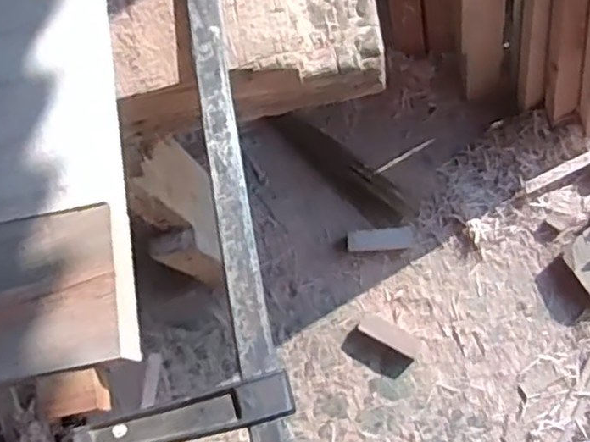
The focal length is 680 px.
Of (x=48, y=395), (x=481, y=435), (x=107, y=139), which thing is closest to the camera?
(x=48, y=395)

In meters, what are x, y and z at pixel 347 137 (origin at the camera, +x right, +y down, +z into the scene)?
(0.110, -0.166, 1.343)

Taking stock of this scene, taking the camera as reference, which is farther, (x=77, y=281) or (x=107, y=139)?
(x=107, y=139)

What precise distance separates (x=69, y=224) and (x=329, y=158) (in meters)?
0.822

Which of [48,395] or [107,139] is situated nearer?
[48,395]

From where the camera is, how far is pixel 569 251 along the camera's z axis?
1175 mm

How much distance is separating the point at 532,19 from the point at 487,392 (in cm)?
63.9

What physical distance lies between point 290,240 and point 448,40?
0.494m

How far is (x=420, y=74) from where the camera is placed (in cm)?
129.9

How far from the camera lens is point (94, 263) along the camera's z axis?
0.509 meters

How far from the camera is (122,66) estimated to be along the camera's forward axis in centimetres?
63.1

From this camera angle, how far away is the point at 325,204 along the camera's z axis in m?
1.279

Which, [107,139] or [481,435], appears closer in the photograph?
[107,139]

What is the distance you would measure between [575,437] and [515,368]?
0.149 m

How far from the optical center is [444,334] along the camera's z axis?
3.899 feet

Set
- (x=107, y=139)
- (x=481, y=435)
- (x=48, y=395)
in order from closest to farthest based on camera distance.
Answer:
(x=48, y=395)
(x=107, y=139)
(x=481, y=435)

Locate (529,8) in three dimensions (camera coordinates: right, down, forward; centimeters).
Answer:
(38.0, -34.4, 105.1)

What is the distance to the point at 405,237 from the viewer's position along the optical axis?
49.17 inches

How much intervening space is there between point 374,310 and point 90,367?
78.6cm

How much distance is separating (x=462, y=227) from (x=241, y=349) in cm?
79.8

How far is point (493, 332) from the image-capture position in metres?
1.180

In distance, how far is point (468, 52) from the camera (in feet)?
3.968

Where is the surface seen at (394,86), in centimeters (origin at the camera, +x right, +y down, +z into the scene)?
(19.9, -26.3, 131.0)
